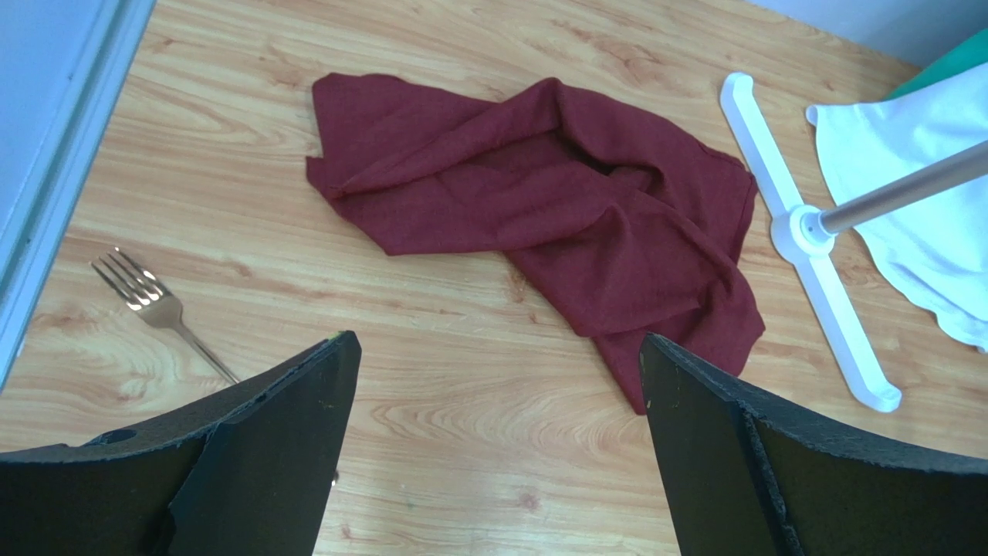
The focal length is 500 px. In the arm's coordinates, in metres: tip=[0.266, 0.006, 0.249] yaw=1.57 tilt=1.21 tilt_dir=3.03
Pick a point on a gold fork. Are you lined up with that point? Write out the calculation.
Gold fork: pixel (157, 307)
Going straight down, the gripper lands at: (409, 407)
Offset right in the image ≈ -0.176 m
Offset up in the image ≈ 0.061 m
Image right, in the arm's axes = (cos(yaw), sin(yaw)) = (cos(1.57), sin(1.57)) = (0.001, 1.000)
Image up, in the arm's axes = (-sin(yaw), cos(yaw)) = (-1.000, 0.001)
Move = offset right × image right + offset up × image up = -0.176 × (0.001, 1.000) + 0.061 × (-1.000, 0.001) = (-0.061, -0.176) m
Target = tip + move = (0.266, 0.006) + (-0.061, -0.176) = (0.205, -0.170) m
Length of the move = √((-0.061)² + (-0.176)²) = 0.186 m
Lined up (within 0.02 m)? 0.186 ≥ 0.02, so no
